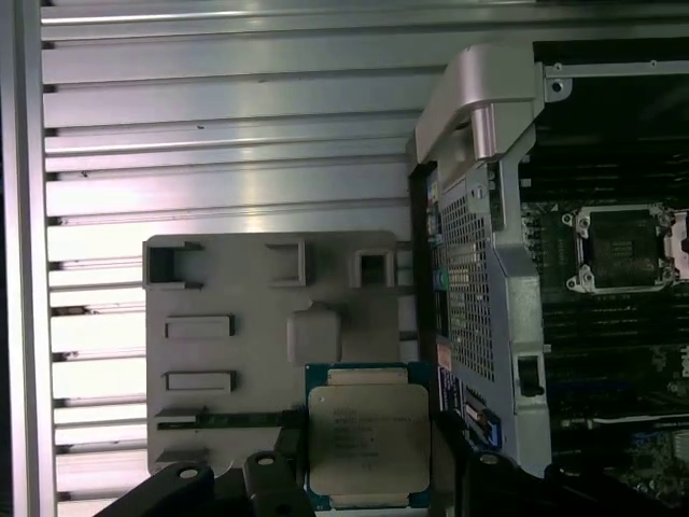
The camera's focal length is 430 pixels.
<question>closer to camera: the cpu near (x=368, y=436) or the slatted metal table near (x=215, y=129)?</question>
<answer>The cpu.</answer>
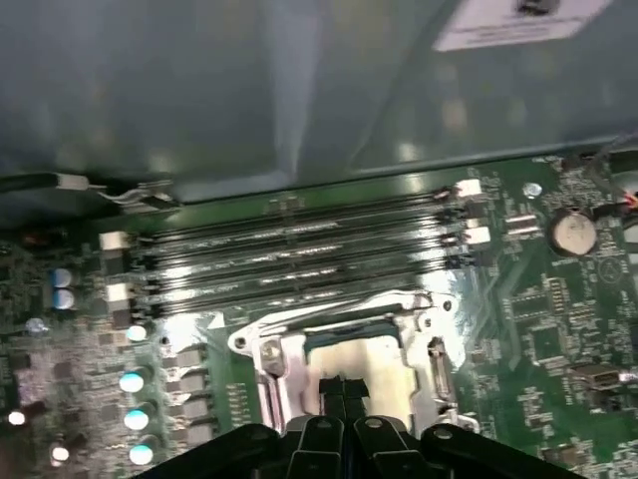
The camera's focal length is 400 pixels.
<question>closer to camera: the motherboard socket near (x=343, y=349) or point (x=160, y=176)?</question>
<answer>Point (x=160, y=176).</answer>
